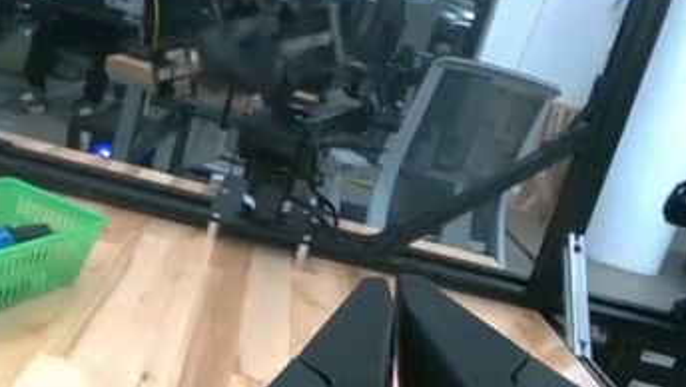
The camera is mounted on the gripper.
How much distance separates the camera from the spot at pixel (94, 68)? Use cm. 365.9
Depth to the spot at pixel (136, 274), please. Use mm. 596
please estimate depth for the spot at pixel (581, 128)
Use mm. 763
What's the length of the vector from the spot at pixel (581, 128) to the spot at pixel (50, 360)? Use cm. 61.1
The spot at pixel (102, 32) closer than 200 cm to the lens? no
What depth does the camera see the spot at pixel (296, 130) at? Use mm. 718
